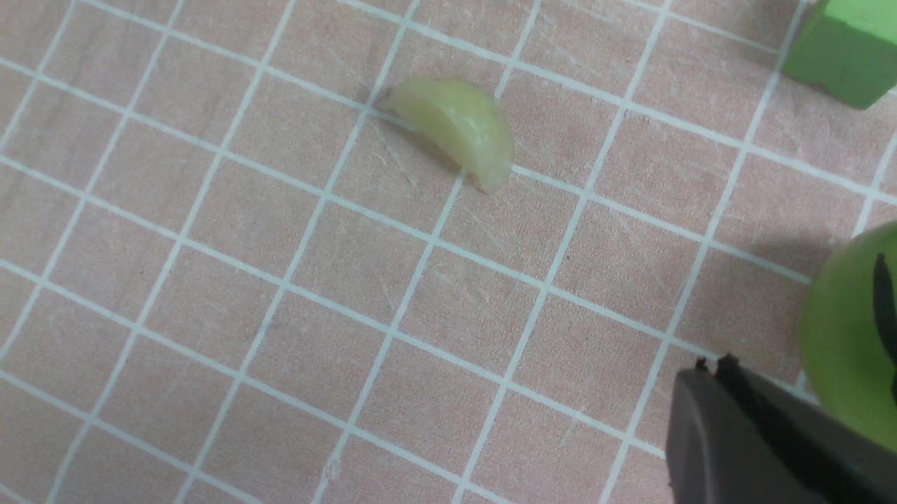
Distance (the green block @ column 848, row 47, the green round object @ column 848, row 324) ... 103 millimeters
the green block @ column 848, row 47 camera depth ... 221 millimeters
